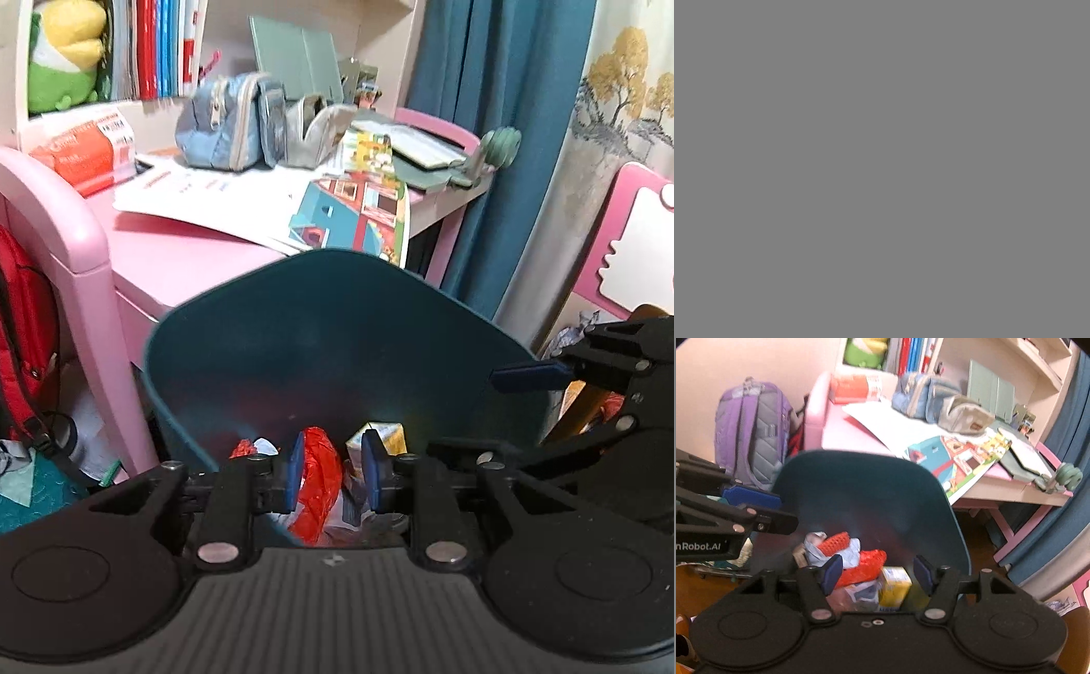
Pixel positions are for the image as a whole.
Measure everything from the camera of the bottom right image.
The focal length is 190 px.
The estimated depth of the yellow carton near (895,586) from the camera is 304 mm.
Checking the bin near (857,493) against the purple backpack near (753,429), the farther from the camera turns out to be the purple backpack.
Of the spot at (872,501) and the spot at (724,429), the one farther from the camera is the spot at (724,429).
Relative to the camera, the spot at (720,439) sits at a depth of 513 mm.
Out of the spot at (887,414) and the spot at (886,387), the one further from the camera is the spot at (886,387).
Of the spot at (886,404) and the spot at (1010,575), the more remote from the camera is the spot at (1010,575).
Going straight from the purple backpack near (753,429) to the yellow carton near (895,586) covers 688 mm.
